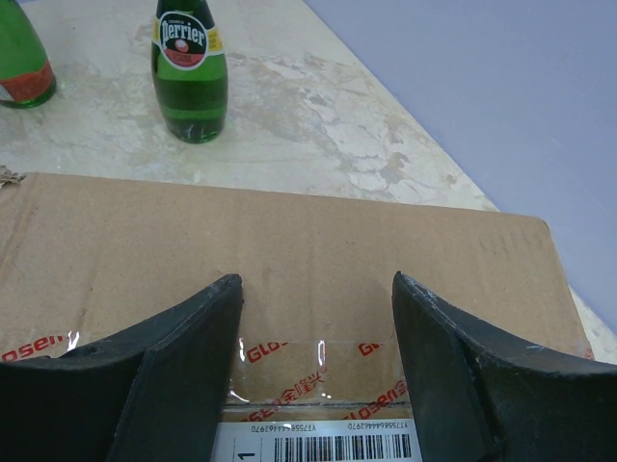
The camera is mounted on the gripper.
Q1. in the photo, does the box seen at <99, 254> have to go down or up to get to the white label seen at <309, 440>?
A1. down

Q2. quick check: the box seen at <99, 254> to the left of gripper? Answer yes or no.
A2. yes

Q3. Which horizontal direction in the frame leads the box seen at <99, 254> to the white label?
A3. right

